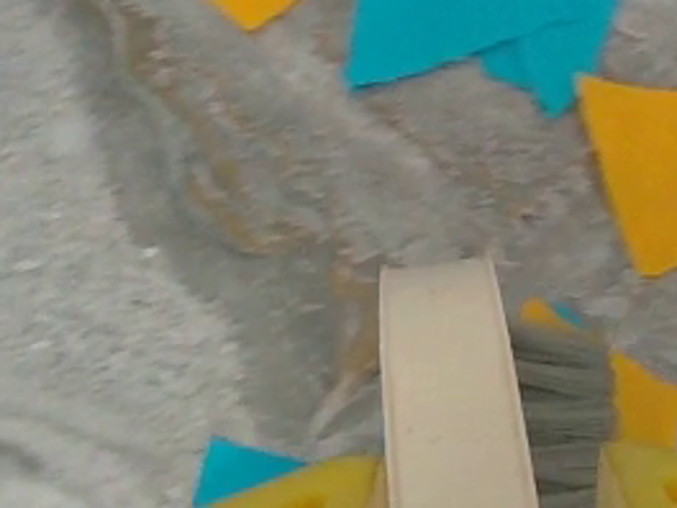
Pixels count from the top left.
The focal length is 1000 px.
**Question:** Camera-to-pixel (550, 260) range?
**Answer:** approximately 25.6 centimetres

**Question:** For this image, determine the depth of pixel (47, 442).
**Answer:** approximately 25.1 centimetres

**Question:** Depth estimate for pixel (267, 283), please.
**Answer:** approximately 25.8 centimetres

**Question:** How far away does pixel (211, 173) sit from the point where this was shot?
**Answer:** approximately 26.7 centimetres

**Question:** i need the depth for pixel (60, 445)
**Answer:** approximately 25.1 centimetres

